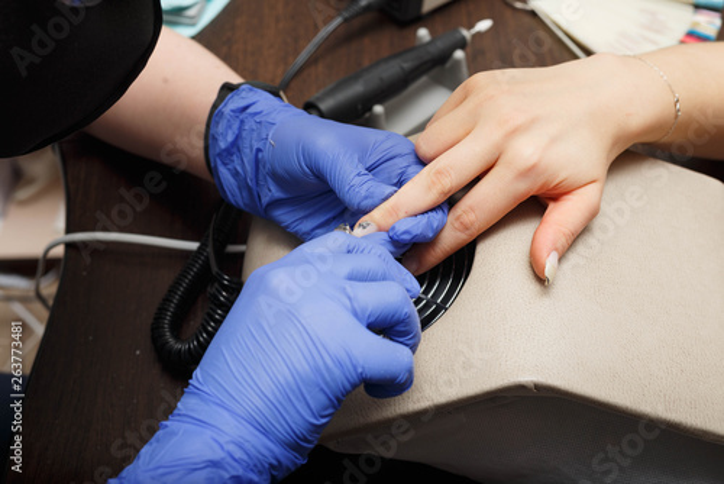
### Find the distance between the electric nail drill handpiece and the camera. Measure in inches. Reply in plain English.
Seen from the camera, the electric nail drill handpiece lies at a depth of 19.9 inches.

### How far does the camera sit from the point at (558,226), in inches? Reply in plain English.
By my estimate, the point at (558,226) is 14.5 inches from the camera.

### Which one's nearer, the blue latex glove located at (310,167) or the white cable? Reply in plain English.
The blue latex glove located at (310,167) and the white cable differ in depth, and the closer of them is the blue latex glove.

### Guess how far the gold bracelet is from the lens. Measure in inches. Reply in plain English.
The image puts the gold bracelet at a depth of 17.0 inches.

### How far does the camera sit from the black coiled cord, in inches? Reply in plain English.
The z-distance from the camera to the black coiled cord is 18.4 inches.

